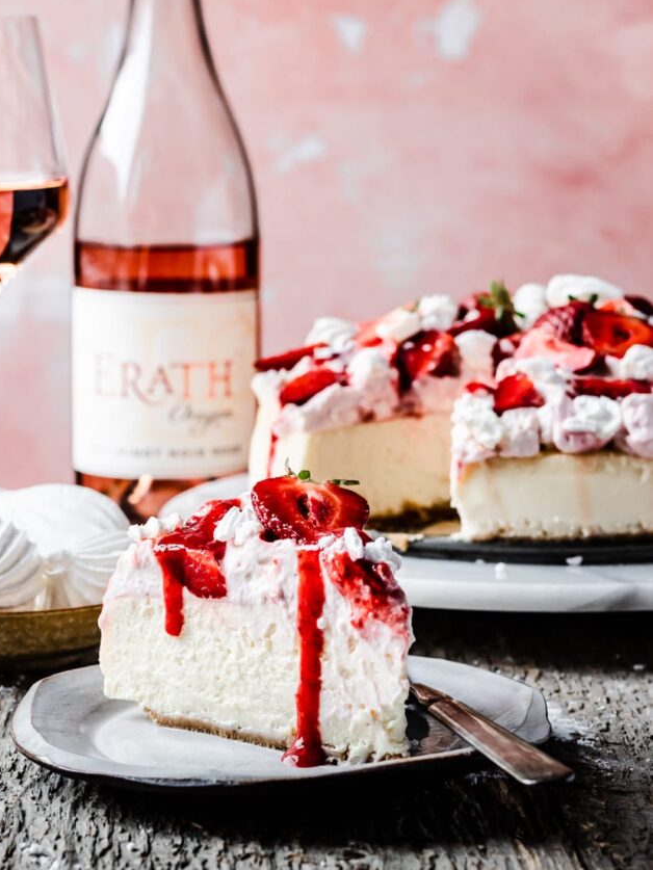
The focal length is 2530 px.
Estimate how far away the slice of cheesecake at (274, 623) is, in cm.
77.5
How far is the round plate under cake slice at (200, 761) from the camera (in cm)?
76.7
